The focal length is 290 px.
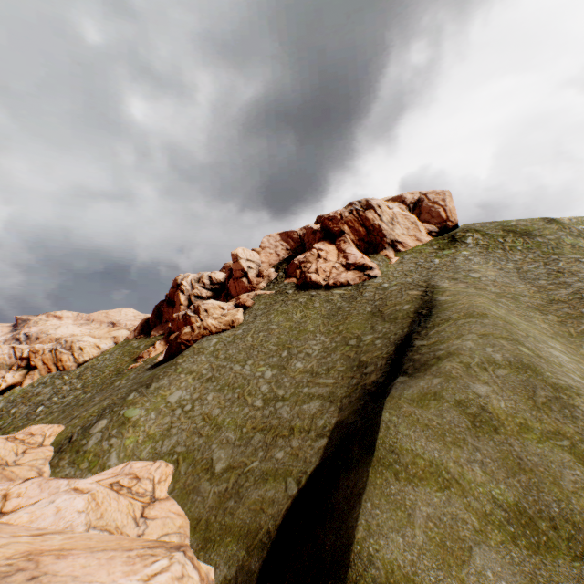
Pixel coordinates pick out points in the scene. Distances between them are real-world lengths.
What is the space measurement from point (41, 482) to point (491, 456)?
21180 mm

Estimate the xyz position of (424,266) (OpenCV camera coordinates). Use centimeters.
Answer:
(1859, -351, 4088)

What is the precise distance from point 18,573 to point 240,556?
319 inches

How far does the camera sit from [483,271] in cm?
3544

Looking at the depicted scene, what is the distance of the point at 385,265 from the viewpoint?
150 ft

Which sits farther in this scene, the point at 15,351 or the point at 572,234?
the point at 15,351

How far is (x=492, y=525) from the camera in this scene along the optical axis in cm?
836

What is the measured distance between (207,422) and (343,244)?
115 ft

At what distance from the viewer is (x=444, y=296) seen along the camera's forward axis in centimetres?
2764

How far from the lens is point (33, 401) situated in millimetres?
45188

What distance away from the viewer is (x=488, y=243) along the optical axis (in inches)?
1705

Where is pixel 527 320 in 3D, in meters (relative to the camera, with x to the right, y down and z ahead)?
(17.57, 2.14, 21.75)

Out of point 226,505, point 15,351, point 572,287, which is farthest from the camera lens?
point 15,351

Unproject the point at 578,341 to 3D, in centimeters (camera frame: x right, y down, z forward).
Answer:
(1976, 344, 2017)

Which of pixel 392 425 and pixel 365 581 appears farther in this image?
pixel 392 425

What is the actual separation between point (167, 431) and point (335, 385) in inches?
552

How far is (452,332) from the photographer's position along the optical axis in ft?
61.2

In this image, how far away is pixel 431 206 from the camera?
54531 millimetres

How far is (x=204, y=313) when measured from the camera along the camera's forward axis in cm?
4666

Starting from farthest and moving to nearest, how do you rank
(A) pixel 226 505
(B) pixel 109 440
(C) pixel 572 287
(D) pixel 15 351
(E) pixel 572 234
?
(D) pixel 15 351
(E) pixel 572 234
(C) pixel 572 287
(B) pixel 109 440
(A) pixel 226 505

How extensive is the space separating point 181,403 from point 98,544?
673 inches

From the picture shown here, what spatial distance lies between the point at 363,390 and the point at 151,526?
543 inches

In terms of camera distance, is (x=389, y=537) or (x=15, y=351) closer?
(x=389, y=537)
